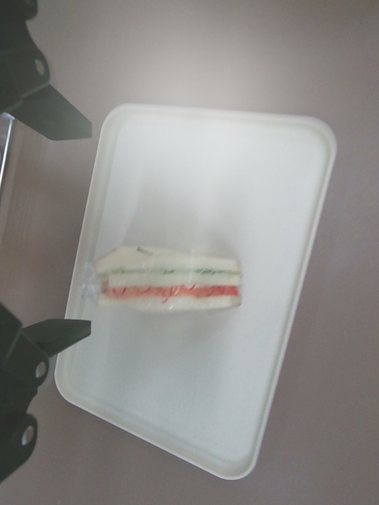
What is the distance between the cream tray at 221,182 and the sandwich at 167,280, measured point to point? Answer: 128 mm
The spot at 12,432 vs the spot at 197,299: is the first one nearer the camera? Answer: yes
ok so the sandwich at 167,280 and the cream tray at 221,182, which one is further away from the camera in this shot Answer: the cream tray
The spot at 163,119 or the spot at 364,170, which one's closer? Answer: the spot at 364,170
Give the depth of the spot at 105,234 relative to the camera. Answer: 382 mm
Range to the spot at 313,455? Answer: 298 mm
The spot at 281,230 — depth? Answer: 310 mm
